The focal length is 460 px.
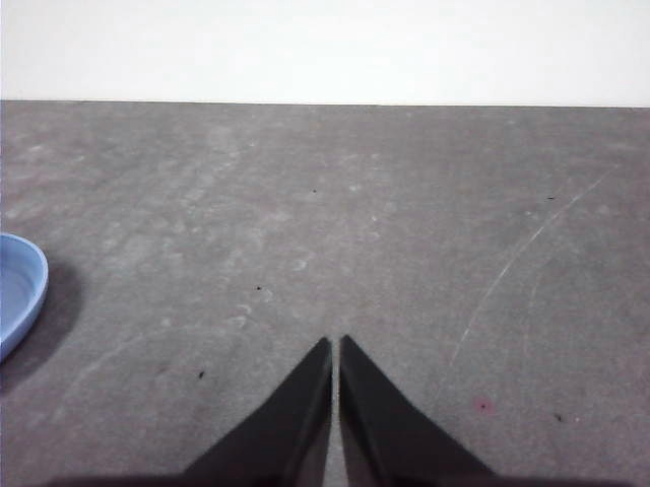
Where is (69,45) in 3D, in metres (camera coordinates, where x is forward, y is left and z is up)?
(0.689, 0.395, 0.296)

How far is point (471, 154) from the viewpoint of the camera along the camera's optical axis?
52.9cm

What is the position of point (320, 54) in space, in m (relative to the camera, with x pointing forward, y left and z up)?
(0.659, 0.018, 0.270)

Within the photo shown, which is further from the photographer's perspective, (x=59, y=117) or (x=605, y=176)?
(x=59, y=117)

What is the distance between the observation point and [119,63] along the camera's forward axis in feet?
2.286

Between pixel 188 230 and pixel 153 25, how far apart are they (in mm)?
417

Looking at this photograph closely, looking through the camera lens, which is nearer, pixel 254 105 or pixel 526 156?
pixel 526 156

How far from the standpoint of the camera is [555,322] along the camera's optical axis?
0.299 metres

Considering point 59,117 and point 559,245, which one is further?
point 59,117

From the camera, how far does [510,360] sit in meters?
0.273

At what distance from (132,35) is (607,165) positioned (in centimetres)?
65.3

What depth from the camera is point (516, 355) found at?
276 millimetres

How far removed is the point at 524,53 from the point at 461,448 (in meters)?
0.676

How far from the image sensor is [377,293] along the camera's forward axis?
0.327m

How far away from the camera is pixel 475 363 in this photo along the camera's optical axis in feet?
0.890

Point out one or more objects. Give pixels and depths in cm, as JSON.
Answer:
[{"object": "table", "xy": [528, 255], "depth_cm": 36.2}, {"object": "blue plate", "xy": [18, 289], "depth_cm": 33.2}]

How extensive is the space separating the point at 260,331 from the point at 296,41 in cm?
49.5

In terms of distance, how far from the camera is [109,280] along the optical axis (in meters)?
0.346
